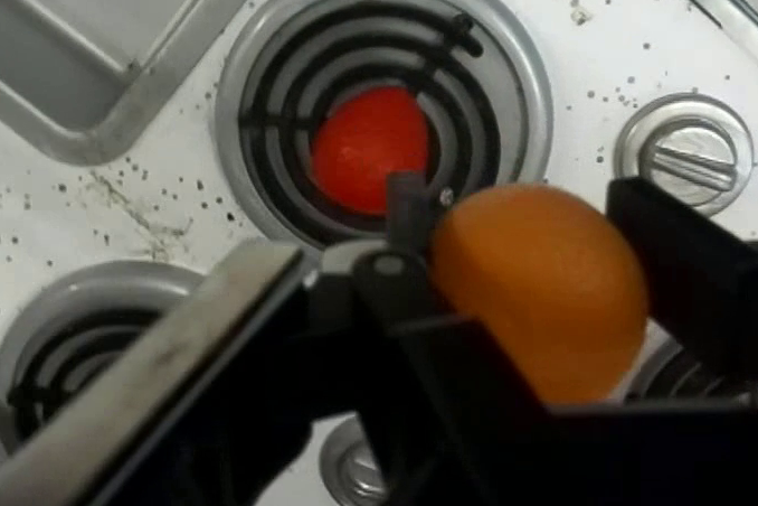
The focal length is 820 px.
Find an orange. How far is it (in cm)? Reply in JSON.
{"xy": [537, 271], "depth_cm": 13.3}
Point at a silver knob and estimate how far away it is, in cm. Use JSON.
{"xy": [685, 142], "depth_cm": 33.4}
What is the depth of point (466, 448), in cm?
7.9
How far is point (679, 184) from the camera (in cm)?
33.6
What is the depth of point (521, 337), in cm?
12.8
